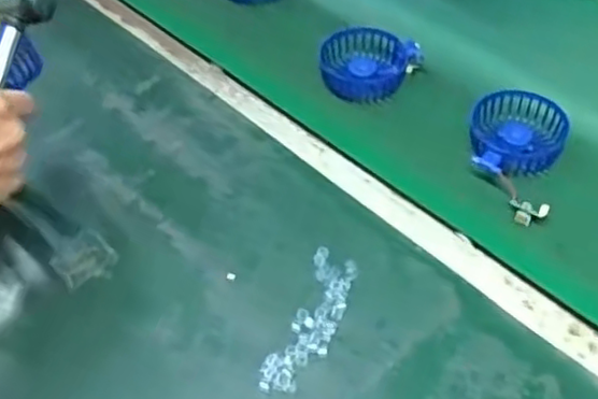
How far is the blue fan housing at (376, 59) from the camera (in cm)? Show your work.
Endpoints: (318, 63), (421, 63)
True size ≈ 10.5 cm
Size in the image = 421 − 318 = 103 px
Focal length ≈ 710 px
Depth = focal length × true size ÷ size in the image = 710 × 10.5 ÷ 103 = 72.4 cm
